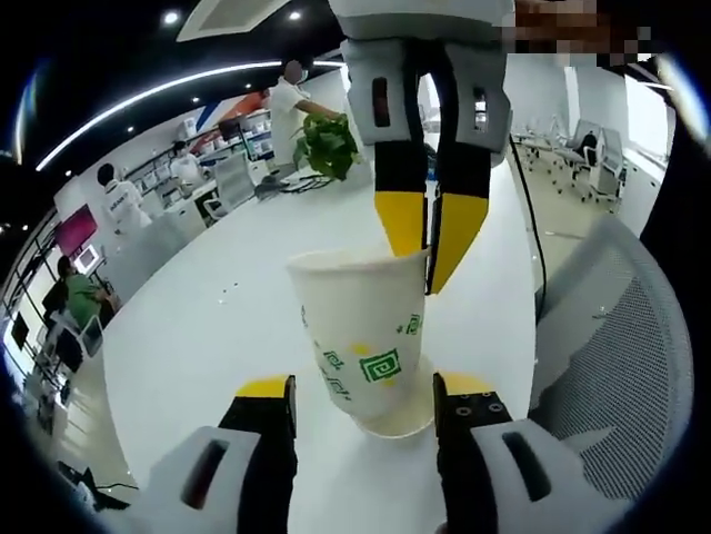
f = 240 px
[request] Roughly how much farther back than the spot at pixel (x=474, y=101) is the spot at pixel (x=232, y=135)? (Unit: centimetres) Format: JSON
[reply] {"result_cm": 308.1}
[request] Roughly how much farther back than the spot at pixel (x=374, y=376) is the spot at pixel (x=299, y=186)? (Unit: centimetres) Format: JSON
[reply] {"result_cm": 92.4}
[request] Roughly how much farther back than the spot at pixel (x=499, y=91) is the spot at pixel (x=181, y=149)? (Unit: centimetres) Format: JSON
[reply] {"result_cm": 325.2}
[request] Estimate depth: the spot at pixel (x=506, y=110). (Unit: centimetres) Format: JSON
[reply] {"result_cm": 7.3}
